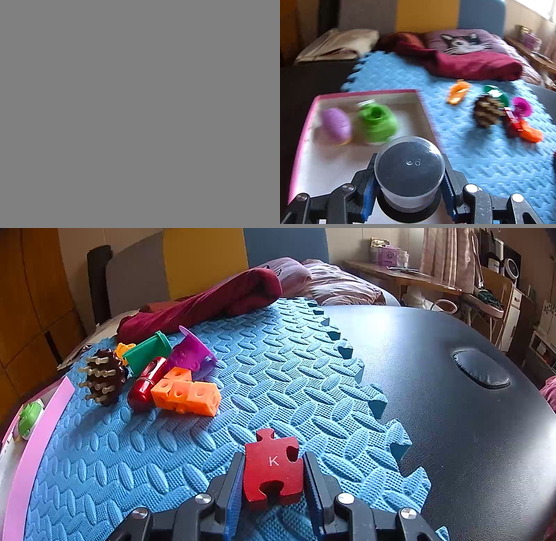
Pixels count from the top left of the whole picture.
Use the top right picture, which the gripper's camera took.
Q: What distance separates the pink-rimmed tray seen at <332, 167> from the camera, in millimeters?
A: 184 millimeters
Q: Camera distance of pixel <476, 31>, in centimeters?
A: 80.3 centimeters
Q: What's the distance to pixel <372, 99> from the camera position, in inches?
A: 10.0 inches
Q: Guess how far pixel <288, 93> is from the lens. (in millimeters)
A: 308 millimeters
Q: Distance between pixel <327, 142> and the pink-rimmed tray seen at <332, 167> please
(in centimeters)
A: 4.5 centimeters
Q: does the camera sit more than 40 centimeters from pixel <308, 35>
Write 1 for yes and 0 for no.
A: 1
